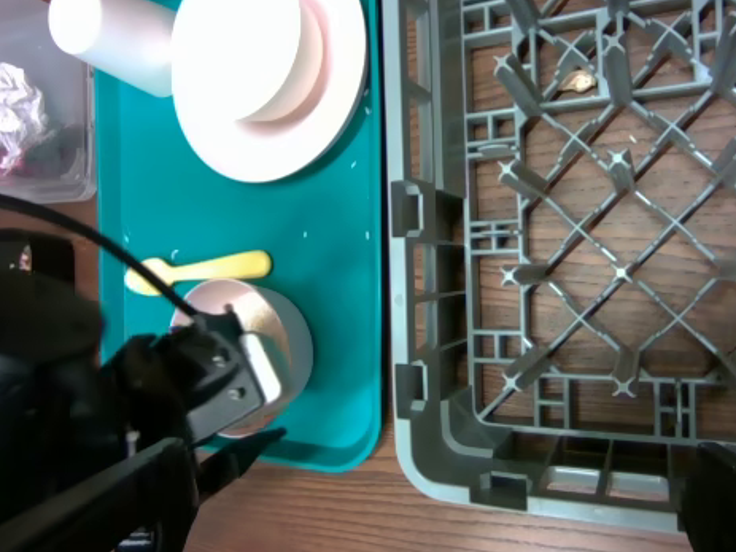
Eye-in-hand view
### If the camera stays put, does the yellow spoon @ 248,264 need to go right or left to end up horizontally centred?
Right

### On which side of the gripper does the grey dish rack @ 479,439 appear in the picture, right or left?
Right

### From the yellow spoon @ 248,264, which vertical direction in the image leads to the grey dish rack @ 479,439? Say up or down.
Down

